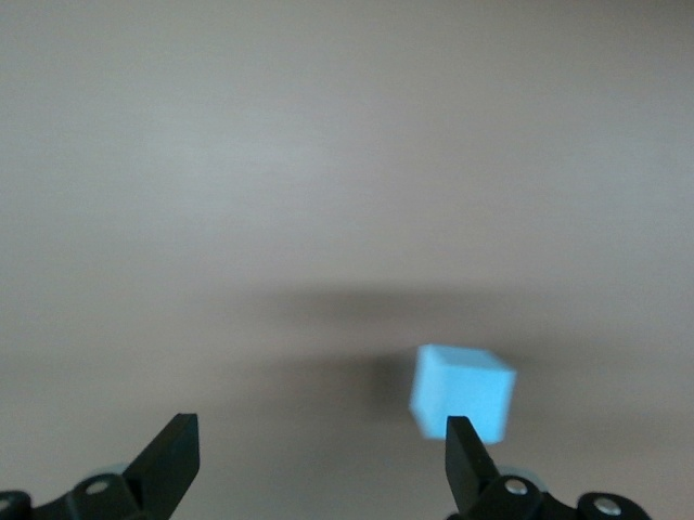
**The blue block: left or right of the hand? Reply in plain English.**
My answer: right.

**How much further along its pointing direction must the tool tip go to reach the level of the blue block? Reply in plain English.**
Approximately 0.140 m.

